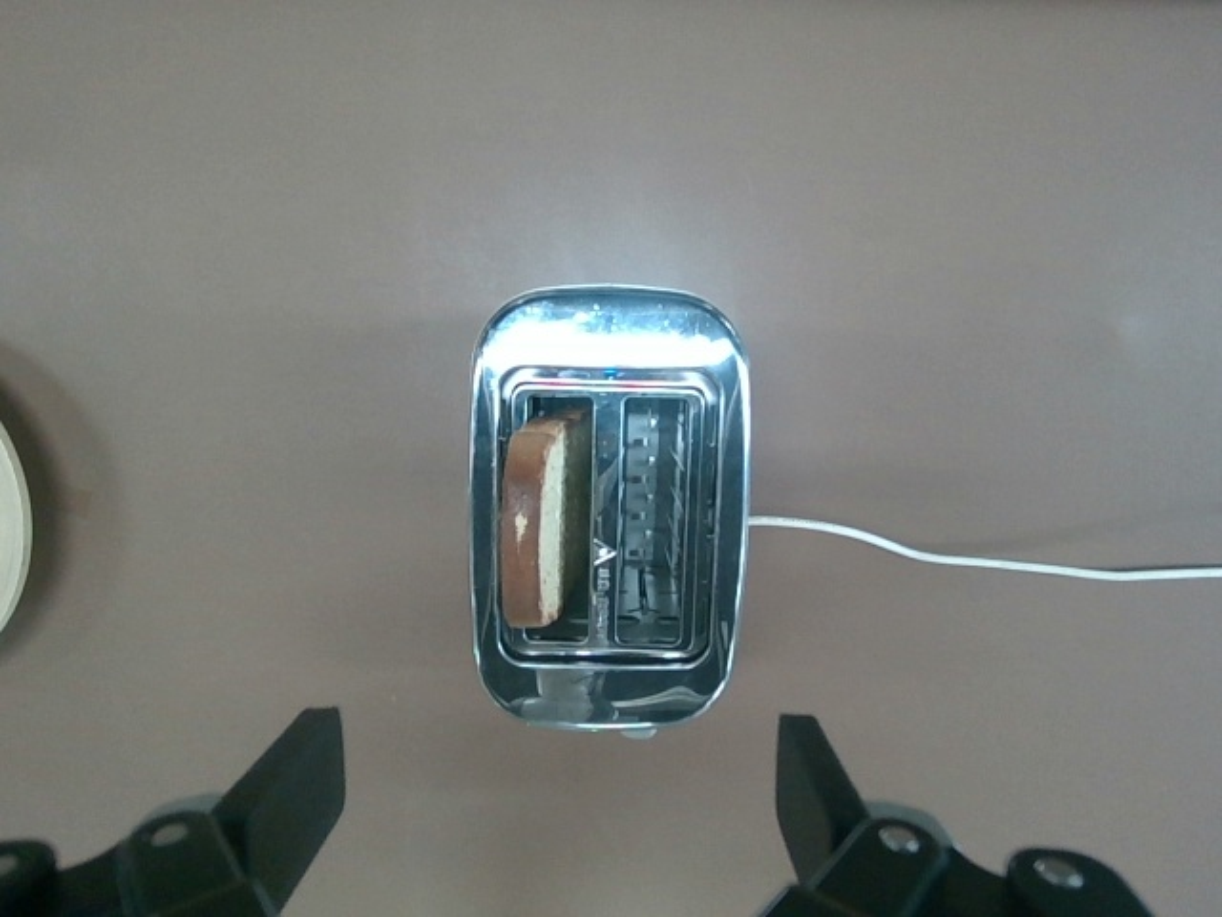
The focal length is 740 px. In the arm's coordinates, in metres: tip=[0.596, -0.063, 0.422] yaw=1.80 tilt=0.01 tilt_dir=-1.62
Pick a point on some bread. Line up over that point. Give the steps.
Bread: at (541, 520)
Where the gripper would land: (596, 519)
Error right in the picture: about -0.025 m
Error up in the picture: about 0.010 m
Picture right, in the arm's axes = (cos(yaw), sin(yaw)) = (cos(1.80), sin(1.80)) = (-0.227, 0.974)
Picture up, in the arm's axes = (-sin(yaw), cos(yaw)) = (-0.974, -0.227)
Move = error right * picture right + error up * picture up = -0.025 * (-0.227, 0.974) + 0.010 * (-0.974, -0.227) = (-0.004, -0.027) m
Goal = tip + move = (0.596, -0.063) + (-0.004, -0.027) = (0.592, -0.090) m
Distance to move = sqrt((-0.004)^2 + (-0.027)^2) = 0.027 m
Lined up before moving (within 0.02 m)? 0.027 >= 0.02, so no
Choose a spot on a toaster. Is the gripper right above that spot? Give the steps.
Toaster: at (613, 344)
Where the gripper would land: (596, 519)
Error right in the picture: about 0.011 m
Error up in the picture: about 0.095 m
Picture right, in the arm's axes = (cos(yaw), sin(yaw)) = (cos(1.80), sin(1.80)) = (-0.227, 0.974)
Picture up, in the arm's axes = (-sin(yaw), cos(yaw)) = (-0.974, -0.227)
Move = error right * picture right + error up * picture up = 0.011 * (-0.227, 0.974) + 0.095 * (-0.974, -0.227) = (-0.095, -0.011) m
Goal = tip + move = (0.596, -0.063) + (-0.095, -0.011) = (0.501, -0.074) m
Distance to move = sqrt((-0.095)^2 + (-0.011)^2) = 0.096 m
Lined up (within 0.02 m)? 0.096 >= 0.02, so no
